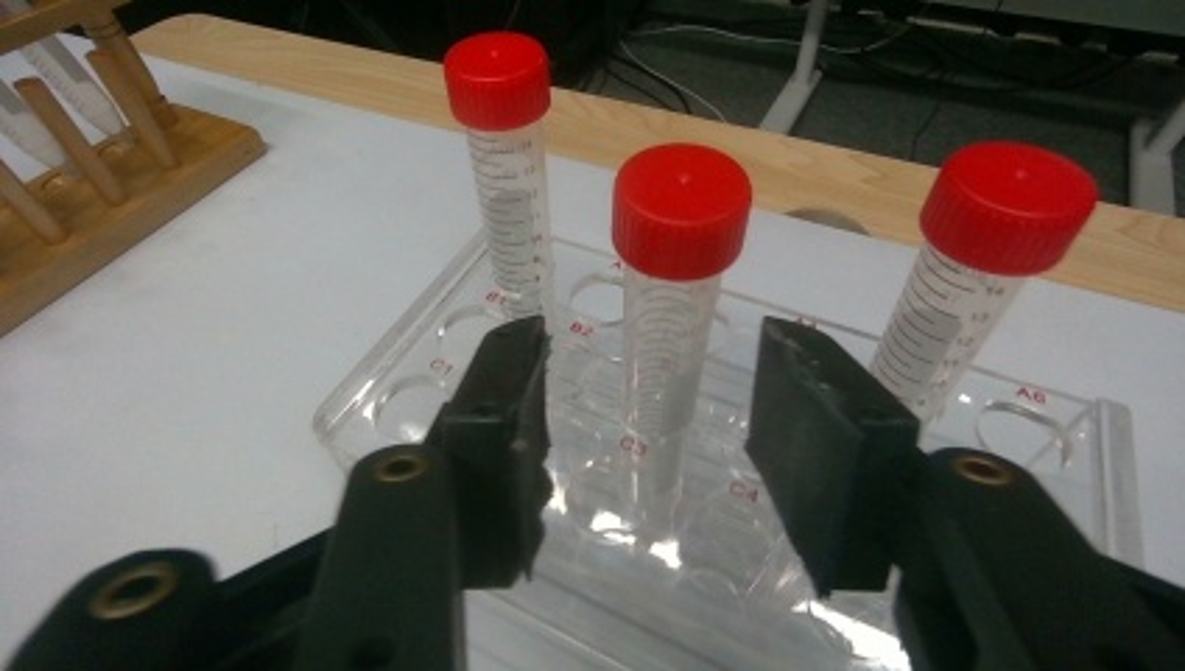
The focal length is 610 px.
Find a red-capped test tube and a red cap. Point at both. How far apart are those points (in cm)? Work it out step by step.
Red-capped test tube: at (1013, 194), depth ≈ 8.7 cm
Red cap: at (680, 188), depth ≈ 8.9 cm
Gap across the image ≈ 4.8 cm
Depth gap = 8.9 − 8.7 = 0.2 cm
Straight-line distance = √(gap across the image² + depth gap²) = √(4.8² + 0.2²) = 4.8 cm
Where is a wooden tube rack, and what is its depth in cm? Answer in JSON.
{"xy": [88, 208], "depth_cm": 27.6}
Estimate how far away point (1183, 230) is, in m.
0.29
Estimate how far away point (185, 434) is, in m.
0.22
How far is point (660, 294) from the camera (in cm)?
9.6
